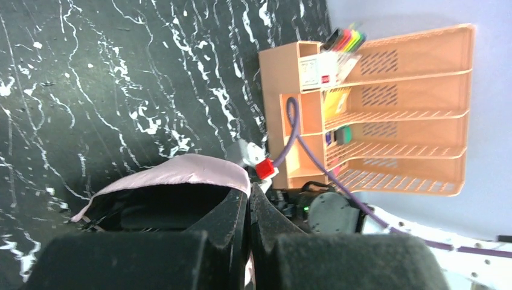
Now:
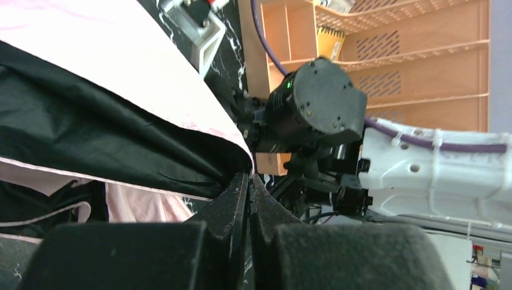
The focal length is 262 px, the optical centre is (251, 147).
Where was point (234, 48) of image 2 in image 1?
[259, 123]
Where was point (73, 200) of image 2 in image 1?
hidden
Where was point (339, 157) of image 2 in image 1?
hidden
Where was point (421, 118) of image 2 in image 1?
[411, 160]
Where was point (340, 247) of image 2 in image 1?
on the gripper
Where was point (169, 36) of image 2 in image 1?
[216, 133]
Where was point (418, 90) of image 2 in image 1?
[410, 137]
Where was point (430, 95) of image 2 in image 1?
[419, 142]
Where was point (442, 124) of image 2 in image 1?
[428, 166]
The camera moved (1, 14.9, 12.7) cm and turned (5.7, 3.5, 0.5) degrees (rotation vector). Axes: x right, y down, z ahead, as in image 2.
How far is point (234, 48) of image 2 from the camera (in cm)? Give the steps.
Match in image 1: (259, 123)
Lens distortion: small
With the camera's turn undone = (259, 123) rotated by (-5.7, -3.5, -0.5) degrees = (243, 149)
Disparity in y = 149 − 48 = 101 px
Pixels from centre = 149 − 147 = 2 px
Depth = (focal length × move down − pixels from centre × move ahead) ÷ disparity = (262 × 14.9 − 2 × 12.7) ÷ 101 = (3903.8 − 25.4) ÷ 101 = 3878.4 ÷ 101 = 38.4 cm
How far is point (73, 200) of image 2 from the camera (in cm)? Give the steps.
Match in image 1: hidden, so can't triangulate
Depth by eye ≈ 21.8 cm
